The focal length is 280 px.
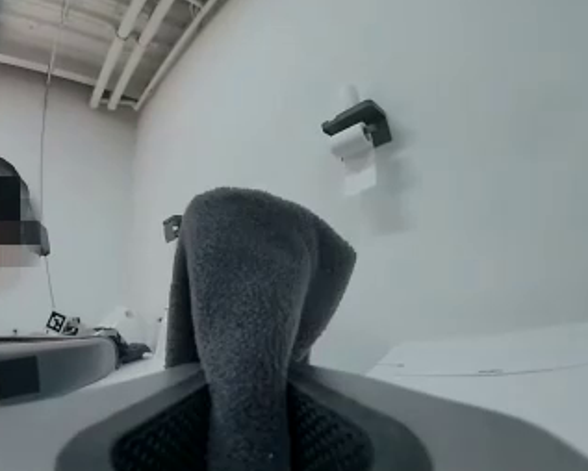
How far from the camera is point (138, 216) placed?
2.11 meters

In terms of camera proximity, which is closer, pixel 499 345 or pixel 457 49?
pixel 499 345

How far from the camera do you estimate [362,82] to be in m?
0.81

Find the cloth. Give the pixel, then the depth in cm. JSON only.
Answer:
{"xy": [253, 312], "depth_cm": 9.1}

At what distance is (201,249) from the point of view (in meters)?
0.10

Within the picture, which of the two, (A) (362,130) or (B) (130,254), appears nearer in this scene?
(A) (362,130)

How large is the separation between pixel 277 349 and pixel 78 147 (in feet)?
9.29

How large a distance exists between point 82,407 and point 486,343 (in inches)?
22.21

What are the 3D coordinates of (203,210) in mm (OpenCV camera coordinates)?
(-35, -10, 103)

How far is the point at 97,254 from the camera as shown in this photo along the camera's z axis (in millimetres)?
1986

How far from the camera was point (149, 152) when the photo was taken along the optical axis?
2059 millimetres

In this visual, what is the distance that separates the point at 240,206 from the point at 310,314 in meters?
0.05

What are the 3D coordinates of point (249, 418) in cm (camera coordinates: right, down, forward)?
(-1.3, 5.9, 8.0)

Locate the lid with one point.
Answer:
(575,375)

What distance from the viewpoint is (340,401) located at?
0.250 ft

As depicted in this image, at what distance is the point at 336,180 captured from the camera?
86.5cm

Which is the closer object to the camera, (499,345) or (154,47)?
(499,345)

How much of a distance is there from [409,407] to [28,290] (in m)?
2.54

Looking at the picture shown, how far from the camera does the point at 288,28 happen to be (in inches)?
41.02
